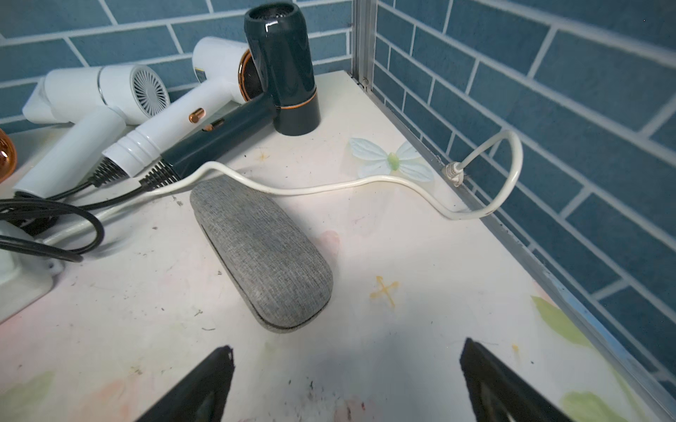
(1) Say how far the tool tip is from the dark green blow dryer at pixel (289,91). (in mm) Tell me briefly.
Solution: 277 mm in a straight line.
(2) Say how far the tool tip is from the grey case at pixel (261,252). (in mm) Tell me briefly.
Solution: 103 mm in a straight line.
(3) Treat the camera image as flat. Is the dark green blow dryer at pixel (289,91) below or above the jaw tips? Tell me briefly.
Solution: In the camera image, the dark green blow dryer at pixel (289,91) is above the jaw tips.
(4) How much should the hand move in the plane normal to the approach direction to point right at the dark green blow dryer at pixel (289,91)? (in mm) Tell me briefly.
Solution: The gripper should go 63 mm left and 87 mm up.
